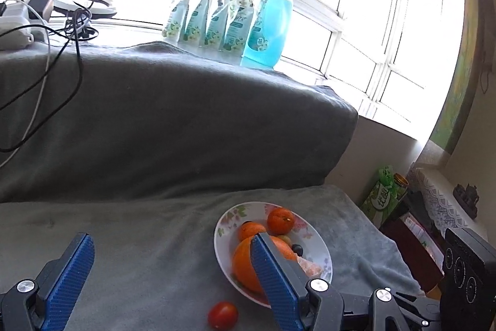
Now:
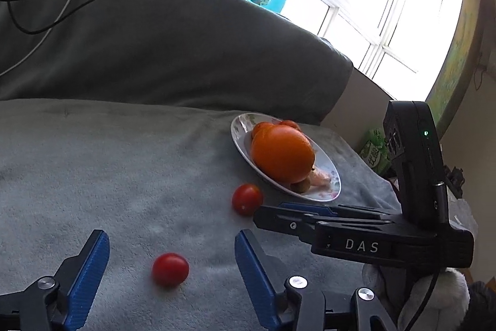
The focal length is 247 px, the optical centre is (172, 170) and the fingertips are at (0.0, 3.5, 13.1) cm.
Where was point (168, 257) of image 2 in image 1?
out of view
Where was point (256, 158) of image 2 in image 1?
[234, 272]
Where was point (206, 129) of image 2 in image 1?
[191, 230]
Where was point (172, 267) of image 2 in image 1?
out of view
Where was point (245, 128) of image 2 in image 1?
[232, 226]
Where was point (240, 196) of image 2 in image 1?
[215, 316]
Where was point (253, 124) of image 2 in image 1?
[241, 221]
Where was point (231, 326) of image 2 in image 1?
out of view
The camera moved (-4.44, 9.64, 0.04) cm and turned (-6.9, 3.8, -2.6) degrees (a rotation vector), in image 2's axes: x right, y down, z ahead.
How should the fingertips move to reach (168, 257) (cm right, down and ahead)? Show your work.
Same point in image 1: out of view, so can't triangulate
Depth ≈ 16.2 cm
Right of the camera ≈ -0.3 cm
Down from the camera ≈ 6.0 cm
Offset = (right, down, depth) - fingertips = (-0.3, 6.0, 16.2) - (0.0, 3.5, 13.1) = (-0.3, 2.5, 3.1) cm
Between the fingers? no
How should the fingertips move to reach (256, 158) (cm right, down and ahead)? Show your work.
Same point in image 1: (234, 272)
Lens distortion: too large to triangulate
Depth ≈ 25.8 cm
Right of the camera ≈ 9.1 cm
Down from the camera ≈ -1.3 cm
Offset = (right, down, depth) - fingertips = (9.1, -1.3, 25.8) - (0.0, 3.5, 13.1) = (9.1, -4.8, 12.7) cm
Between the fingers? no
